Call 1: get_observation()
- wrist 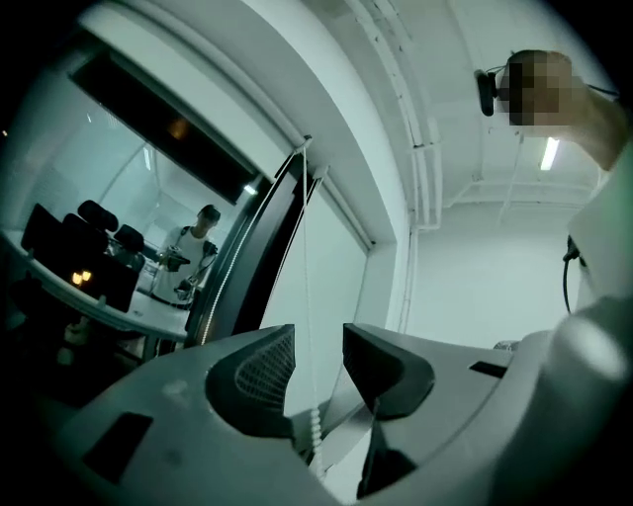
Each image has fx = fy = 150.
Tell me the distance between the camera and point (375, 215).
Approximately 32.5 inches.
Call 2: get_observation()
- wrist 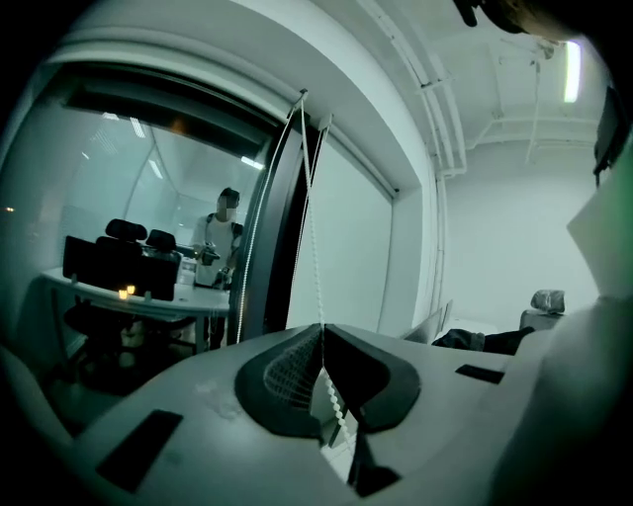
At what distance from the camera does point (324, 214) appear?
21.7 inches, roughly.
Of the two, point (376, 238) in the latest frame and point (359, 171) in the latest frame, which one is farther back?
It would be point (376, 238) in the latest frame.
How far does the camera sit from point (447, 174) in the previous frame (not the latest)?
Roughly 58.8 inches.
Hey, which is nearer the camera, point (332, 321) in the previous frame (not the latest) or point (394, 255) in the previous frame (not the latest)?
Point (332, 321) in the previous frame (not the latest) is closer.
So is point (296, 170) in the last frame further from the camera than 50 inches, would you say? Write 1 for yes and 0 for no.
0
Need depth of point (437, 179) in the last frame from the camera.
Roughly 62.9 inches.
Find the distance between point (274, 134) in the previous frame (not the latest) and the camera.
Its depth is about 17.1 inches.
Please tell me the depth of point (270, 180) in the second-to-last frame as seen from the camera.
Looks like 17.5 inches.
